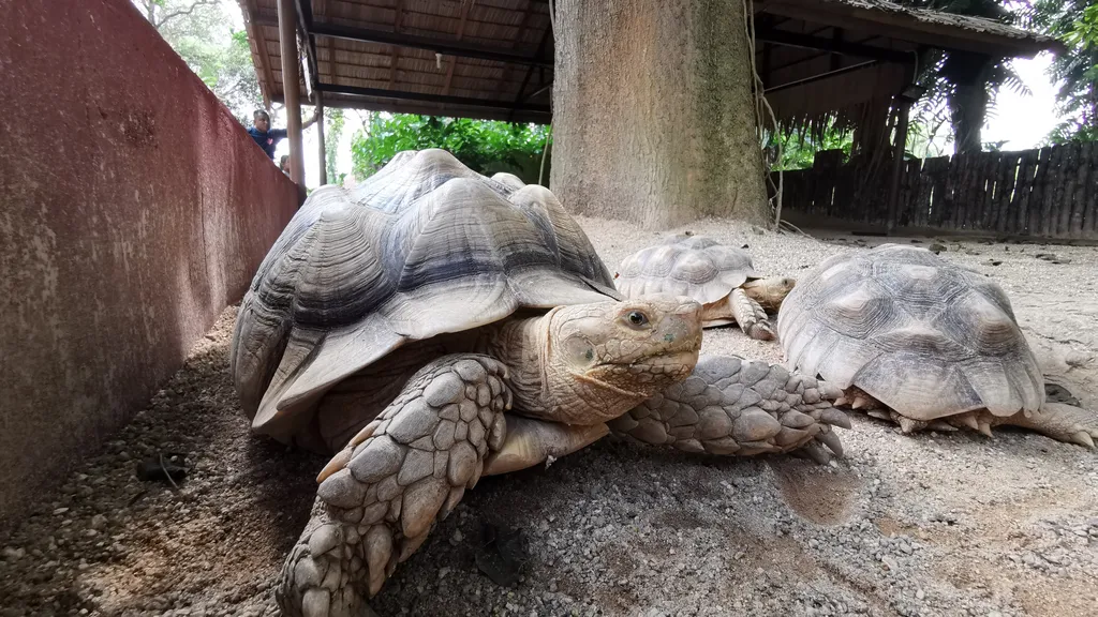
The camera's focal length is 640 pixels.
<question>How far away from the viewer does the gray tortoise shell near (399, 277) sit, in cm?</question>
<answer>The depth is 85.5 cm.</answer>
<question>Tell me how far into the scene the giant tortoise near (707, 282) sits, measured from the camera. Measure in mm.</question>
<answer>Approximately 1789 mm.</answer>
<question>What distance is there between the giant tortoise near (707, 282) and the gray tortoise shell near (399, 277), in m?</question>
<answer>Around 1.137 m, point to point.</answer>
